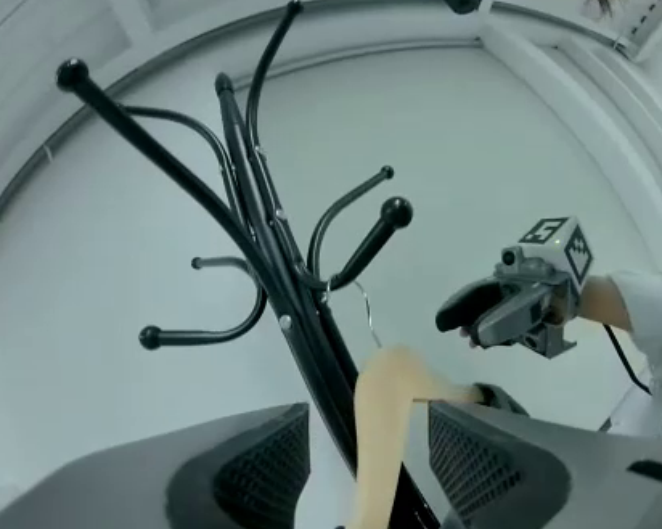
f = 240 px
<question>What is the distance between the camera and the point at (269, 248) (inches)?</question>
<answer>8.5</answer>
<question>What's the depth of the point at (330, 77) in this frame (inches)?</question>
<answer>38.2</answer>
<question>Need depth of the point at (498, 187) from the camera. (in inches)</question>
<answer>29.8</answer>
